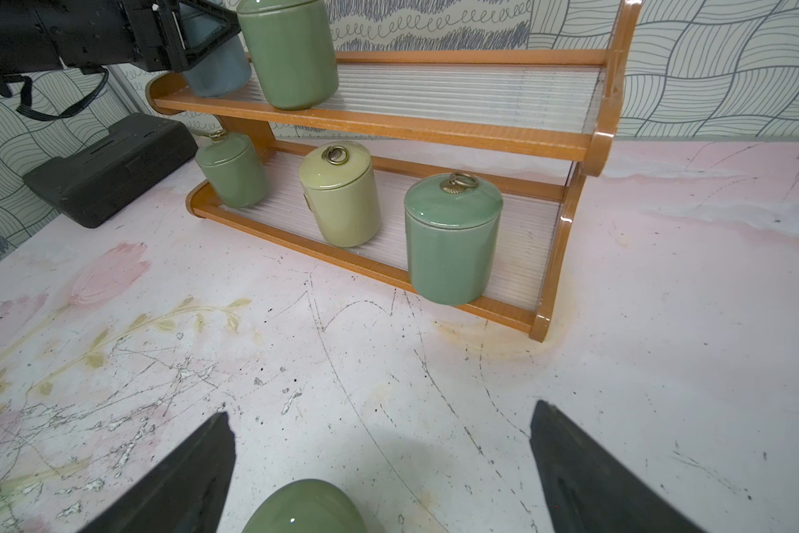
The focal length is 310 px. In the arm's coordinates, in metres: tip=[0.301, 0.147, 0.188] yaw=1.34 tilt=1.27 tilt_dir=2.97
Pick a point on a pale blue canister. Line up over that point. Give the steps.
Pale blue canister: at (216, 72)
Where the gripper would land: (421, 518)
Offset right in the image ≈ -0.188 m
Offset up in the image ≈ 0.344 m
Image right, in the arm's axes = (cos(yaw), sin(yaw)) = (cos(1.34), sin(1.34)) = (0.229, 0.973)
Image up, in the arm's axes = (-sin(yaw), cos(yaw)) = (-0.973, 0.229)
Move = offset right * image right + offset up * image up = -0.188 * (0.229, 0.973) + 0.344 * (-0.973, 0.229) = (-0.378, -0.104) m
Goal = tip + move = (0.301, 0.147) + (-0.378, -0.104) = (-0.077, 0.043) m
Length of the move = sqrt((-0.378)^2 + (-0.104)^2) = 0.392 m
Lined up before moving (within 0.02 m)? 0.392 >= 0.02, so no
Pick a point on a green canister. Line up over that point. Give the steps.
Green canister: at (306, 506)
Where the gripper would land: (421, 518)
Offset right in the image ≈ -0.056 m
Offset up in the image ≈ -0.004 m
Image right, in the arm's axes = (cos(yaw), sin(yaw)) = (cos(1.34), sin(1.34)) = (0.229, 0.973)
Image up, in the arm's axes = (-sin(yaw), cos(yaw)) = (-0.973, 0.229)
Move = offset right * image right + offset up * image up = -0.056 * (0.229, 0.973) + (-0.004) * (-0.973, 0.229) = (-0.009, -0.055) m
Goal = tip + move = (0.301, 0.147) + (-0.009, -0.055) = (0.292, 0.092) m
Length of the move = sqrt((-0.009)^2 + (-0.055)^2) = 0.056 m
Lined up before moving (within 0.02 m)? 0.056 >= 0.02, so no
